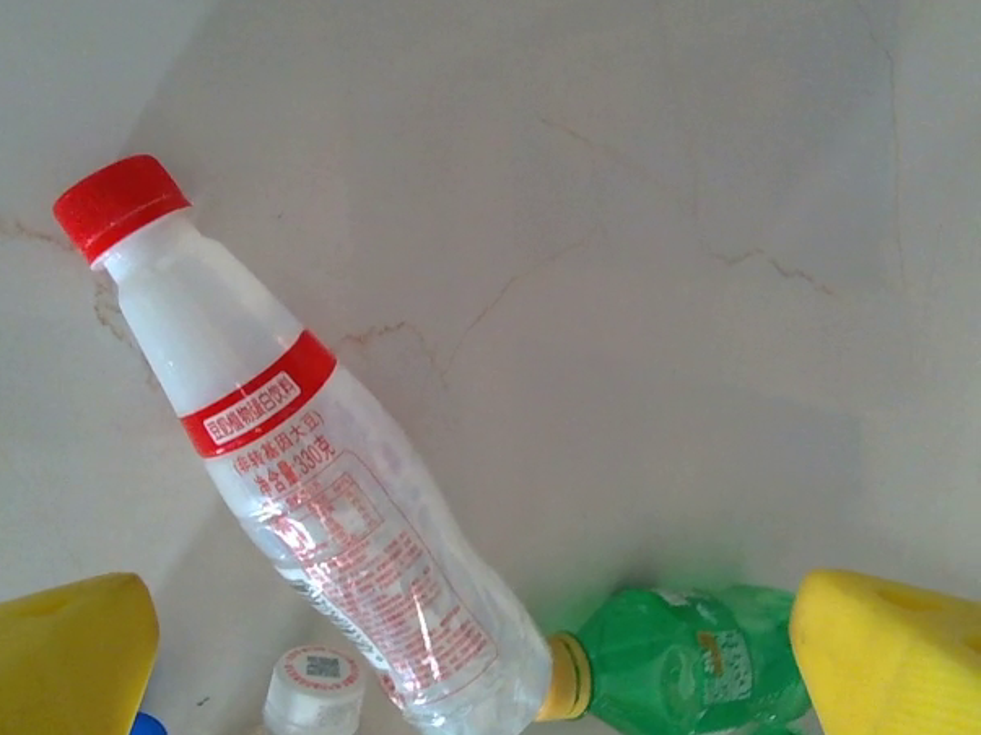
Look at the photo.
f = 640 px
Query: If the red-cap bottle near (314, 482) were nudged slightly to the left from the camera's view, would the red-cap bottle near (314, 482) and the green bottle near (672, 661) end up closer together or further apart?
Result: further apart
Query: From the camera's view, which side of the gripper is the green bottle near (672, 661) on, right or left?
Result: right
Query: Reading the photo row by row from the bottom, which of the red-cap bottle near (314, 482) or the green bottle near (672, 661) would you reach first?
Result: the green bottle
